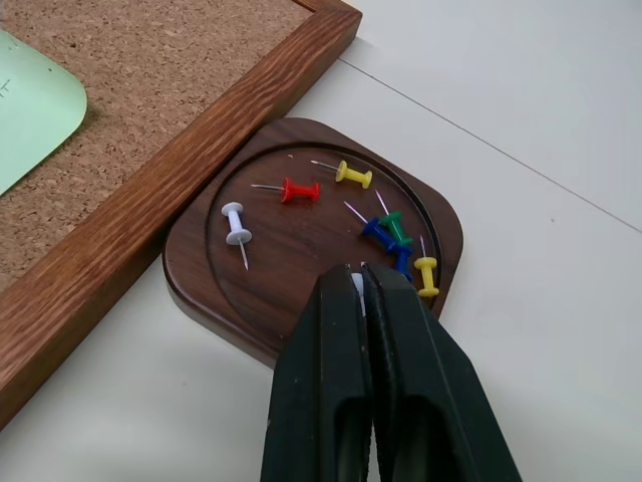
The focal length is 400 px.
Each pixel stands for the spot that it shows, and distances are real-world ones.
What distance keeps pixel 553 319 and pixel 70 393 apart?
0.551 feet

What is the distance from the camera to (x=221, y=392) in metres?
0.112

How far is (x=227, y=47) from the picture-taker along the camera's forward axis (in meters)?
0.163

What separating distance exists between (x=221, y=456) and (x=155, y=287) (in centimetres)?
5.2

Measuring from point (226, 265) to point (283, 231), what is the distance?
2.3cm

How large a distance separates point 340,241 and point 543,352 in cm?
8.9

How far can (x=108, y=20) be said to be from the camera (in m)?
0.153

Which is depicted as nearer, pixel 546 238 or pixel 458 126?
pixel 546 238

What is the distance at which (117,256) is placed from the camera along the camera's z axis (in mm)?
109

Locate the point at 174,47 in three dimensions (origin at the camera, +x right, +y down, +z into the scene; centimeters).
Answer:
(-5.6, -7.7, 15.5)

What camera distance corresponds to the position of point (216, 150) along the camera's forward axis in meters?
0.135

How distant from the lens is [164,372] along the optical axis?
110 mm

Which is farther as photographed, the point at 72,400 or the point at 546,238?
the point at 546,238

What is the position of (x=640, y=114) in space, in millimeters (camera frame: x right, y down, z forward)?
(209, -82, 252)

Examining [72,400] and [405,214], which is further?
[405,214]

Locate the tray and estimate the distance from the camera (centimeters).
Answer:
[196, 267], 11.6 centimeters

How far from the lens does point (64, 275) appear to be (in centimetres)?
10.3

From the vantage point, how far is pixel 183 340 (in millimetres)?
115
